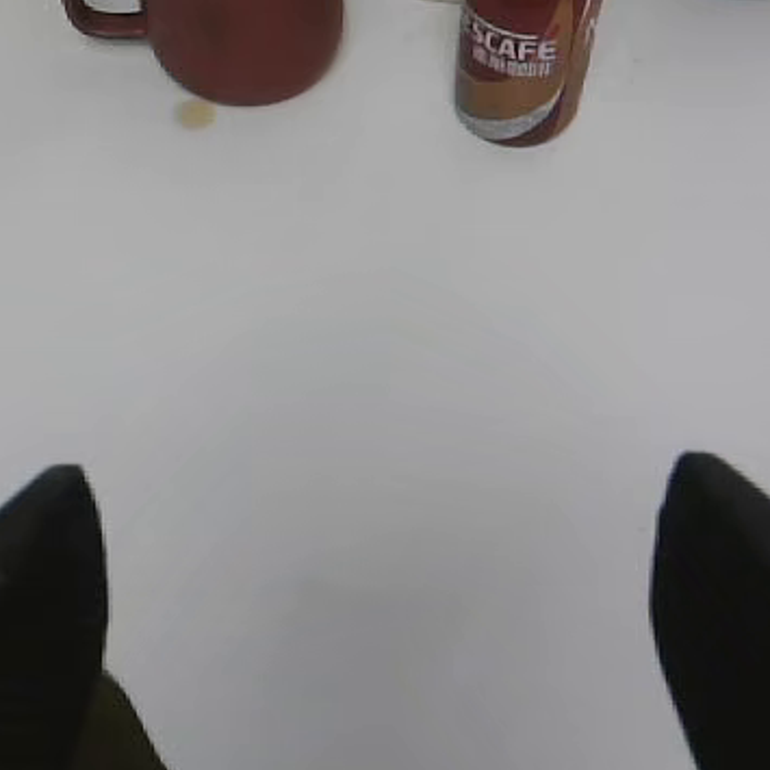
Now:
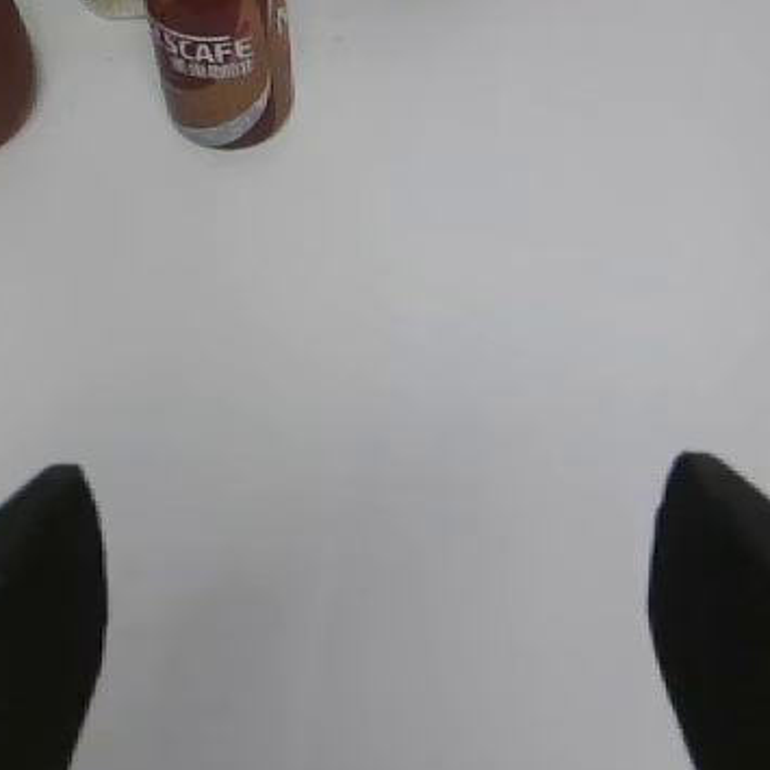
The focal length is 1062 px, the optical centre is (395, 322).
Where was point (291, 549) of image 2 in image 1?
[474, 549]
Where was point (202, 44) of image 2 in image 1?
[508, 39]
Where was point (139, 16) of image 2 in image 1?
[450, 0]
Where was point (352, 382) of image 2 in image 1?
[571, 402]
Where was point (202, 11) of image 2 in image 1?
[517, 8]
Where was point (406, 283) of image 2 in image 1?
[649, 317]
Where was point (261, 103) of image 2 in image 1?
[547, 107]
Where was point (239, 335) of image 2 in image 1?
[471, 327]
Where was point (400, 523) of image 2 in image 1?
[587, 555]
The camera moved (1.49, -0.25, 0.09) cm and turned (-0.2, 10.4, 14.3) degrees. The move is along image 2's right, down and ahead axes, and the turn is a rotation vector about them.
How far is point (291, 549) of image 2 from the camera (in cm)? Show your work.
In image 1: (474, 549)
Lens distortion: small
With the camera's turn undone = (474, 549) rotated by (0.2, -10.4, -14.3) degrees = (336, 542)
Disparity in x = 336 − 291 = 45 px
Pixels from centre = 336 − 395 = -59 px
Depth = (focal length × move right − pixels from centre × move ahead) ÷ disparity = (1062 × 1.49 − (-59) × 0.09) ÷ 45 = (1582.38 − (-5.31)) ÷ 45 = 1587.69 ÷ 45 = 35.3 cm
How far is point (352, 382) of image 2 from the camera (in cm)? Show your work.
In image 1: (571, 402)
Lens distortion: small
With the camera's turn undone = (571, 402) rotated by (0.2, -10.4, -14.3) degrees = (392, 376)
Disparity in x = 392 − 352 = 40 px
Pixels from centre = 392 − 395 = -3 px
Depth = (focal length × move right − pixels from centre × move ahead) ÷ disparity = (1062 × 1.49 − (-3) × 0.09) ÷ 40 = (1582.38 − (-0.27)) ÷ 40 = 1582.65 ÷ 40 = 39.6 cm
